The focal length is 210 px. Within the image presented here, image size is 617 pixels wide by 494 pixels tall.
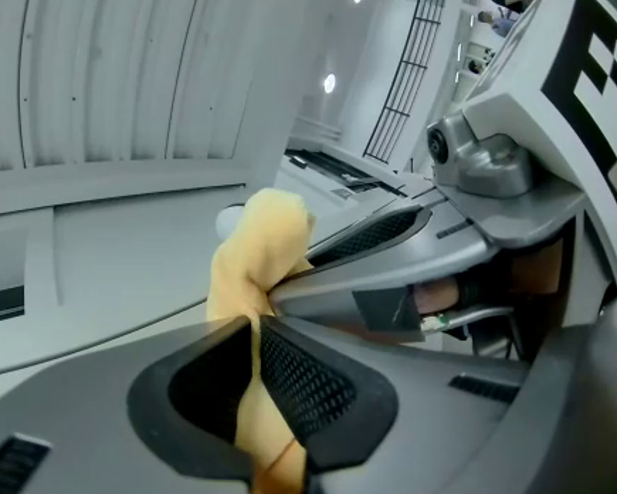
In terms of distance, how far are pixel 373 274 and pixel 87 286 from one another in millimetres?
767

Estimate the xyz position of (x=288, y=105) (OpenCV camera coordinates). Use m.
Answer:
(-0.089, -0.876, 1.164)

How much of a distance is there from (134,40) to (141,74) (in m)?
0.169

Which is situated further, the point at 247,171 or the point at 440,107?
the point at 440,107

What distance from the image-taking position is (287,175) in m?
2.020

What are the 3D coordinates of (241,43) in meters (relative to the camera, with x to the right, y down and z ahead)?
(-0.325, -1.186, 0.873)

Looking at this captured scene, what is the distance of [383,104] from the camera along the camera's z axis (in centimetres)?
553.7

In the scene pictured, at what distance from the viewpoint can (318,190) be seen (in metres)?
1.945

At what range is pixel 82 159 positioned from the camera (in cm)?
59.8

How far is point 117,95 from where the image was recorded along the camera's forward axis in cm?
56.9

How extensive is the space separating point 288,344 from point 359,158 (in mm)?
6222

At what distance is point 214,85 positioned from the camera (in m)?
0.933

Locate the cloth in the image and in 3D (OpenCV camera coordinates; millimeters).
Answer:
(260,277), at (-25, 17, 113)

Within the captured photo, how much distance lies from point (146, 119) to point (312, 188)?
4.832 ft

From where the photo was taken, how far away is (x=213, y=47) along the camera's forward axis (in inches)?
30.35

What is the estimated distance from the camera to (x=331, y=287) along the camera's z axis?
0.101 m

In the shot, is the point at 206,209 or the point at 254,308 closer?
the point at 254,308

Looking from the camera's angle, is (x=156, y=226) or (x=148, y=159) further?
(x=148, y=159)
